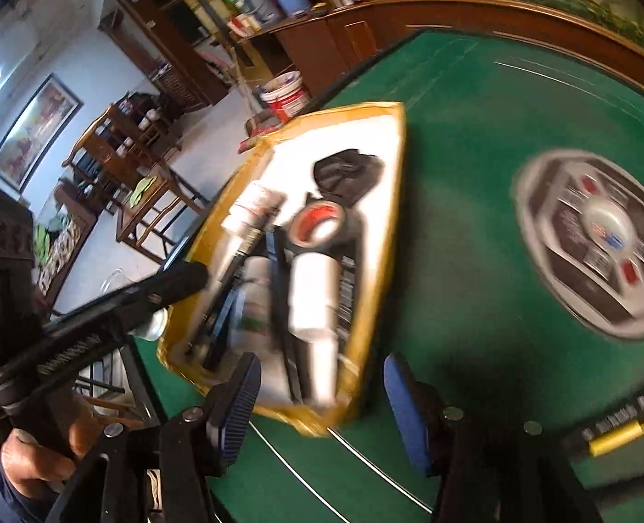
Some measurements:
farther item, the surface at 474,266 vs the surface at 218,318: The surface at 218,318.
spatial distance the surface at 443,250 to the surface at 328,153: 17.8 cm.
viewer distance to the surface at 290,237: 23.5 cm.
